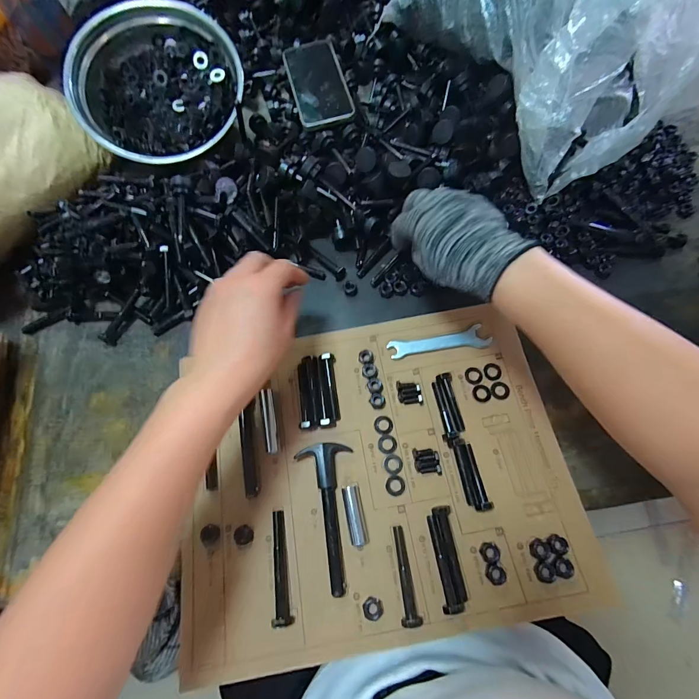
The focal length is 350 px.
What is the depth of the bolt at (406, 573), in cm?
31.0
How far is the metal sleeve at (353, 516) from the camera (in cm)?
33.0
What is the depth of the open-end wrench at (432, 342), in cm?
38.7
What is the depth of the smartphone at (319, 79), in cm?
50.5
